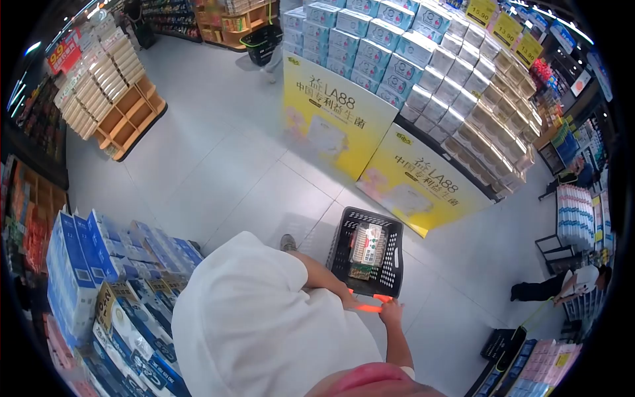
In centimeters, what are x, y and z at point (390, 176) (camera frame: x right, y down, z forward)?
(55.9, -7.7, 138.8)

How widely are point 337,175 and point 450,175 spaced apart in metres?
0.915

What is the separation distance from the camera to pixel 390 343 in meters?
0.470

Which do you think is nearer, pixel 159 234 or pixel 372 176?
pixel 159 234

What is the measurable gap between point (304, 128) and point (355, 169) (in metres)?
0.522

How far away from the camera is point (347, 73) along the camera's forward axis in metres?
0.982

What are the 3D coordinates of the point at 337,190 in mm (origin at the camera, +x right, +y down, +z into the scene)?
(209, 29, 1675)

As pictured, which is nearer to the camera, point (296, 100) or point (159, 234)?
point (159, 234)

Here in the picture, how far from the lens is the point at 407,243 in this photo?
1.591 metres

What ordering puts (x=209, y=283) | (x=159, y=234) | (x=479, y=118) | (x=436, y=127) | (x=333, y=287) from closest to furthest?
(x=209, y=283) → (x=333, y=287) → (x=479, y=118) → (x=436, y=127) → (x=159, y=234)

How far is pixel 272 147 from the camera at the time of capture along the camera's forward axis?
180.0 centimetres

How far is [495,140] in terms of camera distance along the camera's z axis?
646 mm

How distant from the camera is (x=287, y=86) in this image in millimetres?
1343

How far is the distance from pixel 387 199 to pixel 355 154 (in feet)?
1.668

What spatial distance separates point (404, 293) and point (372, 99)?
5.678 feet

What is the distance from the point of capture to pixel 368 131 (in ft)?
3.862

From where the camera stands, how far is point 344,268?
1.415 metres

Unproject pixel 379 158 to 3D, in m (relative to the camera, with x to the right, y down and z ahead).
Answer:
(0.449, -0.188, 1.307)

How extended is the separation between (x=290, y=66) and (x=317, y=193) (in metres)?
1.000

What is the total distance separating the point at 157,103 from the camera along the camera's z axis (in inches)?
66.52

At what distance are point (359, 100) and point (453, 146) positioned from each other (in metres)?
0.562

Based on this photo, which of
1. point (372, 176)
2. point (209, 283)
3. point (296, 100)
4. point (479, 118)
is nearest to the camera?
point (209, 283)
